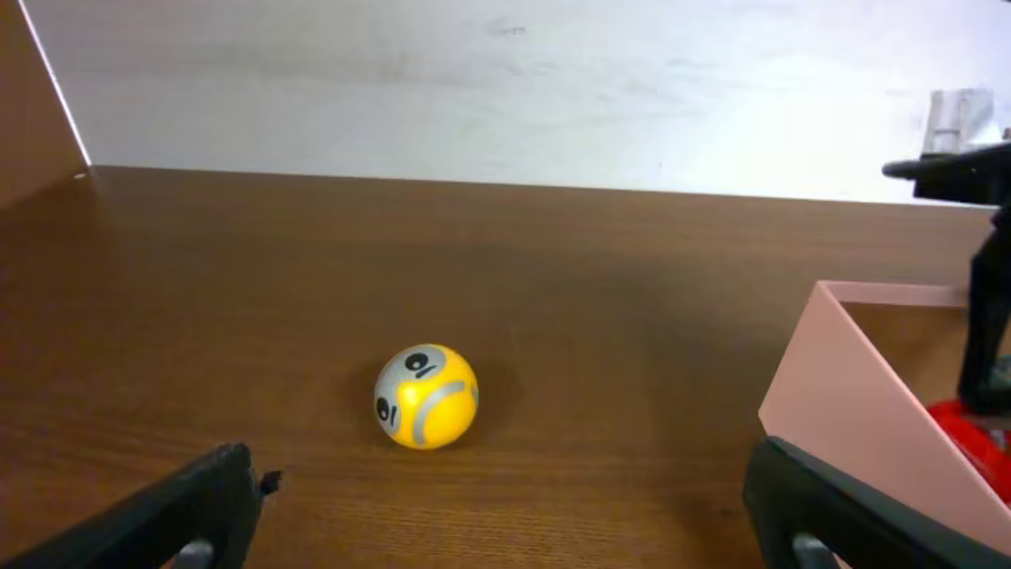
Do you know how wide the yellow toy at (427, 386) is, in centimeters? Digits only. 5.7
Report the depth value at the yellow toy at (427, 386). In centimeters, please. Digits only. 27.4
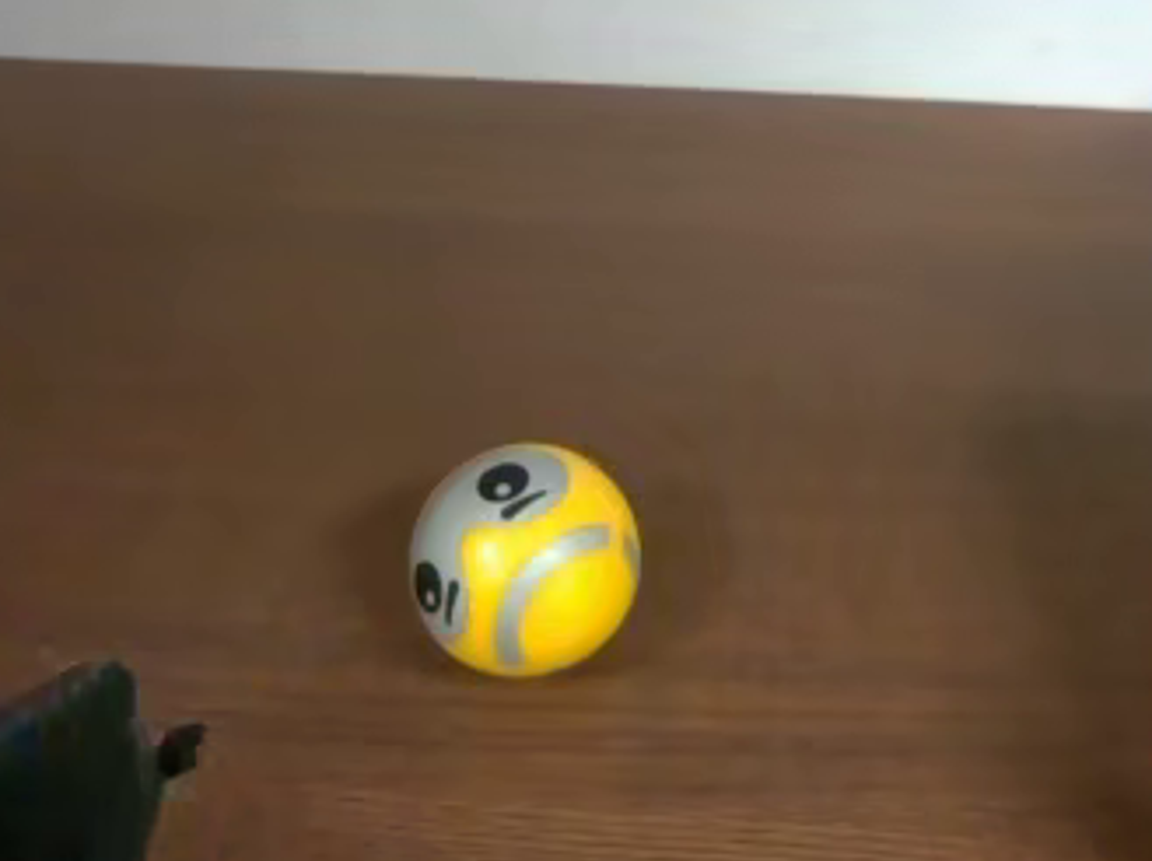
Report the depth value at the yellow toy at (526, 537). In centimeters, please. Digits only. 27.4
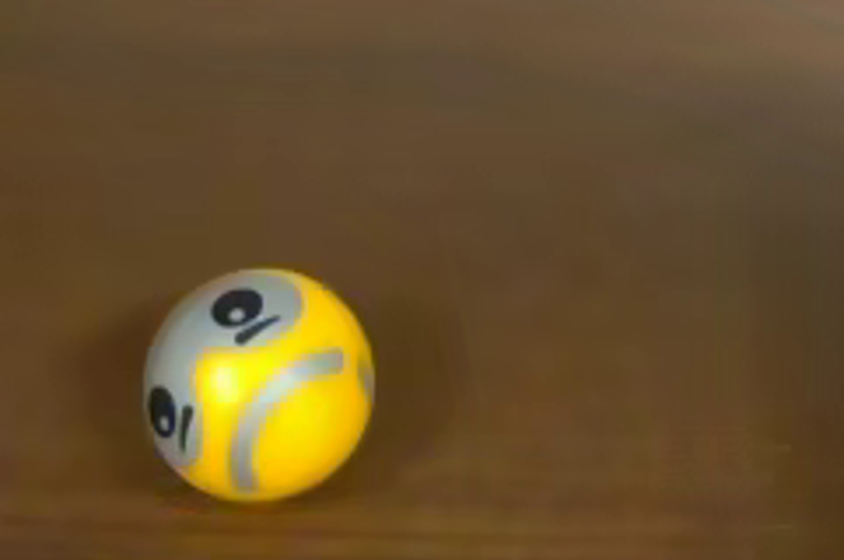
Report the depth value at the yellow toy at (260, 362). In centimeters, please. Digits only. 27.4
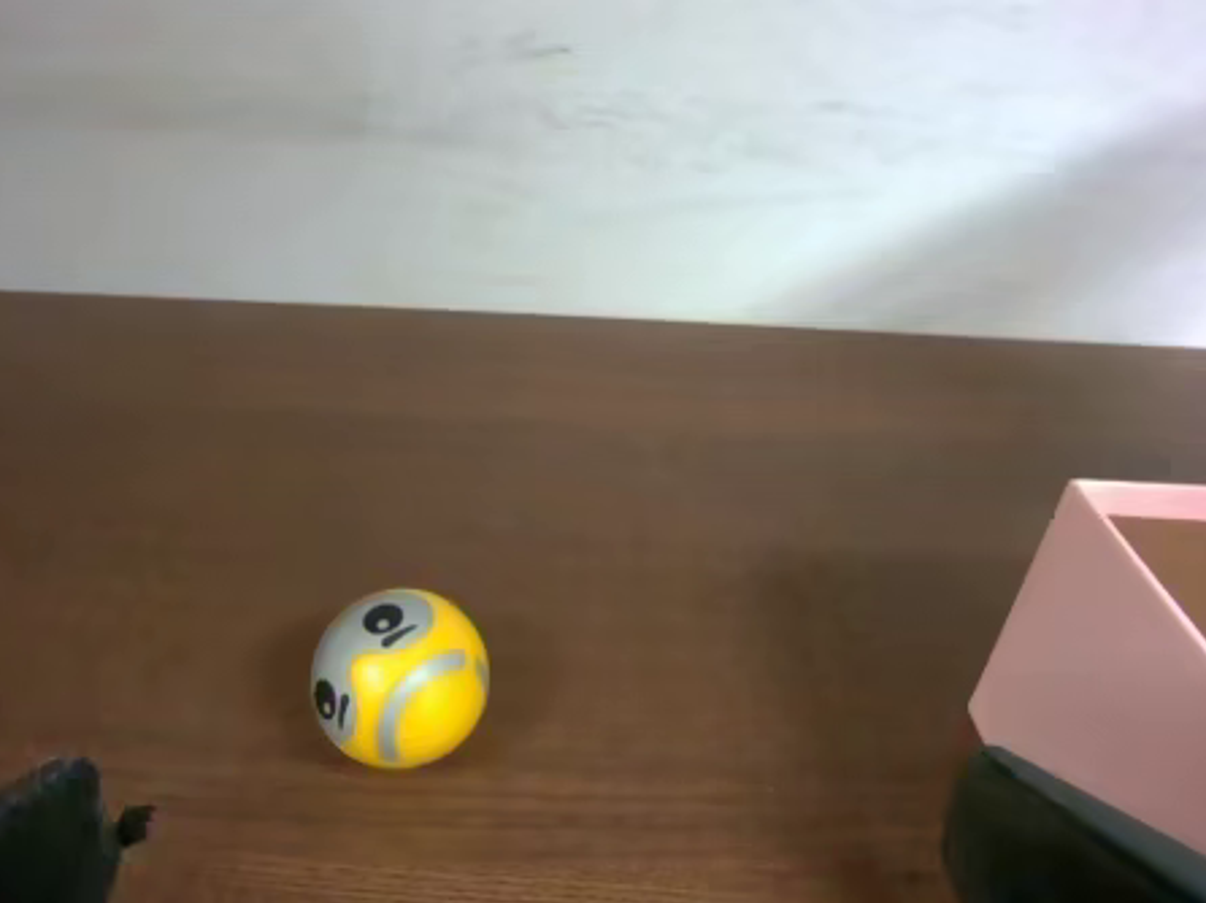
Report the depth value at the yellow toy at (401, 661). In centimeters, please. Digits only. 27.4
